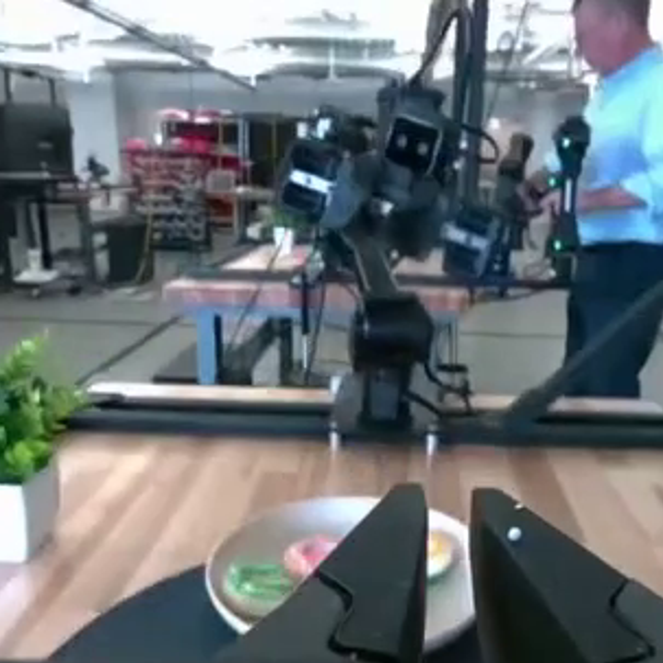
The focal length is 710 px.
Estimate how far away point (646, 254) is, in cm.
169.6
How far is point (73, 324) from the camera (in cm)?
377.8
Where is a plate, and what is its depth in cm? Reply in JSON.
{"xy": [324, 515], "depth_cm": 56.9}
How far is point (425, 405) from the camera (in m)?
0.808
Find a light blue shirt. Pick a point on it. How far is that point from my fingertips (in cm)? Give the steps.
Where the fingertips would meet: at (461, 525), depth ≈ 11.0 cm
Light blue shirt: at (644, 106), depth ≈ 165.2 cm
Ahead = object depth − fingertip depth = 165.2 − 11.0 = 154.2 cm
Right of the fingertips ≈ 57.3 cm
Down from the fingertips ≈ -71.0 cm
Straight-line distance = √(ahead² + right² + down²) = √(154.2² + 57.3² + (-71.0)²) = 179.2 cm
